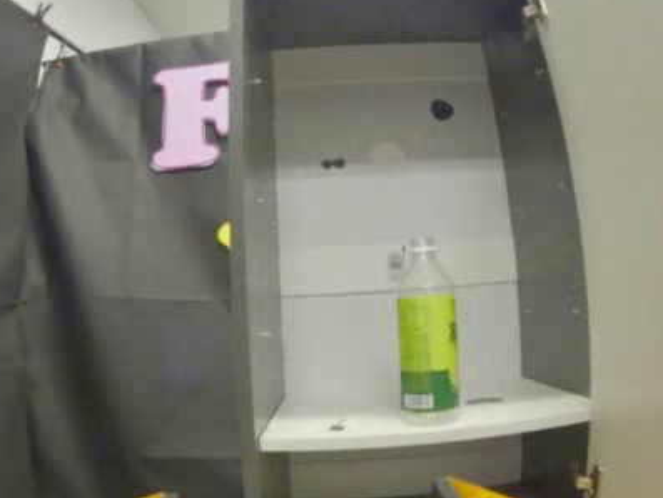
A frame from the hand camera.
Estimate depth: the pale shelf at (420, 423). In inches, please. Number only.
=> 20.4
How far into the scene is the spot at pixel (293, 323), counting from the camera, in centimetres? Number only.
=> 75.1
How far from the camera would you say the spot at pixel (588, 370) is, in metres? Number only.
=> 0.513
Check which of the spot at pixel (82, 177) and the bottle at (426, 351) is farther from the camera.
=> spot at pixel (82, 177)
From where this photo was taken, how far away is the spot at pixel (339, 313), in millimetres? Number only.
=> 753
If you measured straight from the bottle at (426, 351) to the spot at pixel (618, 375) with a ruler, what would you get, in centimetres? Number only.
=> 19.2
